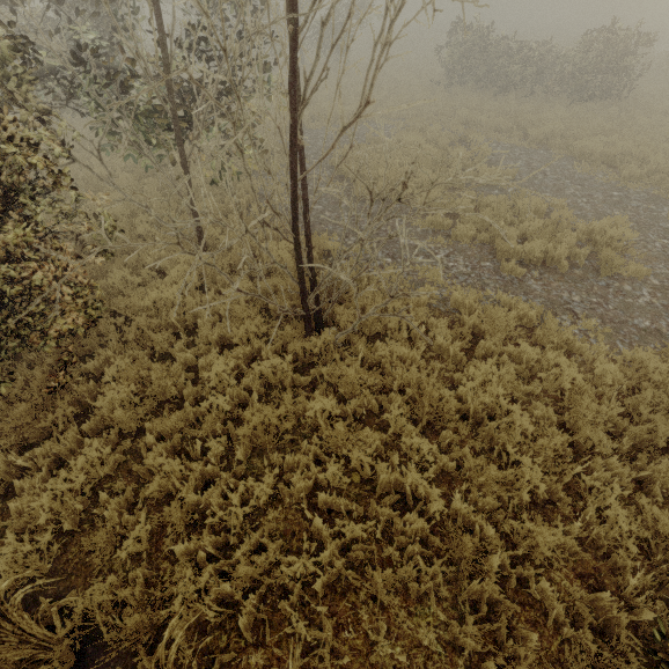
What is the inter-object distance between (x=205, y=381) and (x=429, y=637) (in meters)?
4.35

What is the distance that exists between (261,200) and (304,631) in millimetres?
10335

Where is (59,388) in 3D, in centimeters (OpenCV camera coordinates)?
(-379, 73, 510)

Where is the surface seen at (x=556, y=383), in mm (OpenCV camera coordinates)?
(3338, 733, 5628)

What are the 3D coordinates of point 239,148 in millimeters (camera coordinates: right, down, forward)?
(-1028, -2003, 3920)

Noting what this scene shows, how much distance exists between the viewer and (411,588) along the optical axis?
376 centimetres

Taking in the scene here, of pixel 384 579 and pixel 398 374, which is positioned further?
pixel 398 374

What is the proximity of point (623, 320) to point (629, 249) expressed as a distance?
9.16 ft

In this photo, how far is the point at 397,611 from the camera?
3513 mm

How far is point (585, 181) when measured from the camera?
12.2m

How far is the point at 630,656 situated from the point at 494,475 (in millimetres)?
1723

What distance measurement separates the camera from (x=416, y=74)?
25.6 metres

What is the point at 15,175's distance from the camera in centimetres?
379

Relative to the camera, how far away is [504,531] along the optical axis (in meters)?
4.36

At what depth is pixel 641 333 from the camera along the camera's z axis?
22.3 ft

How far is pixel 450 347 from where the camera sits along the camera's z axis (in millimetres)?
5974

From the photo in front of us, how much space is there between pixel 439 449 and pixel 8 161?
20.1ft

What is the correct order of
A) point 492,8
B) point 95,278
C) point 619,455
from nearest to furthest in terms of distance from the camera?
1. point 619,455
2. point 95,278
3. point 492,8

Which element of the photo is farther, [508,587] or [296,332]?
[296,332]

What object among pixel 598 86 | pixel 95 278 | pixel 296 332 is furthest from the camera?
pixel 598 86

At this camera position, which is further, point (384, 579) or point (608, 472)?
point (608, 472)

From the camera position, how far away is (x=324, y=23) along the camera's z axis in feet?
12.6

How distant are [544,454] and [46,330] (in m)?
6.49
